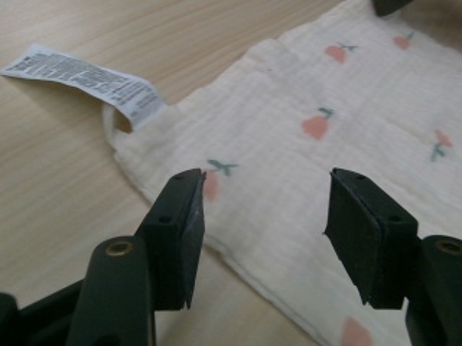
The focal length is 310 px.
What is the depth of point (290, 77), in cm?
21.4
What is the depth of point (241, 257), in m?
0.147
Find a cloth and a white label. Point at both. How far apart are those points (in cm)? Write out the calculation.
Cloth: at (348, 95), depth ≈ 21.7 cm
White label: at (124, 90), depth ≈ 17.4 cm
Gap in the image plane ≈ 14.0 cm
Depth gap = 21.7 - 17.4 = 4.3 cm
Total distance = sqrt(gap in the image plane^2 + depth gap^2) = sqrt(14.0^2 + 4.3^2) = 14.6 cm
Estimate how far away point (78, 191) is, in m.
0.146
